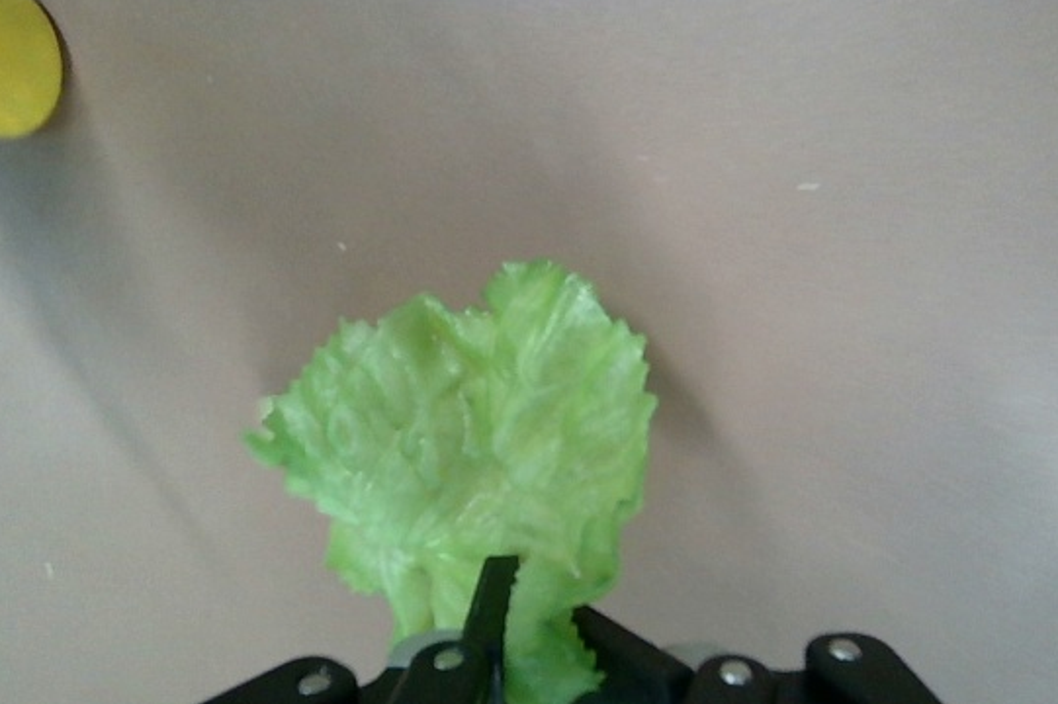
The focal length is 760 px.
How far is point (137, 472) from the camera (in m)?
0.26
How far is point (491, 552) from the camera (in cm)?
14.2
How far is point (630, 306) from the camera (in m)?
0.20
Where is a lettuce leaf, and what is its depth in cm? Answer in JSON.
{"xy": [456, 439], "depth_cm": 14.6}
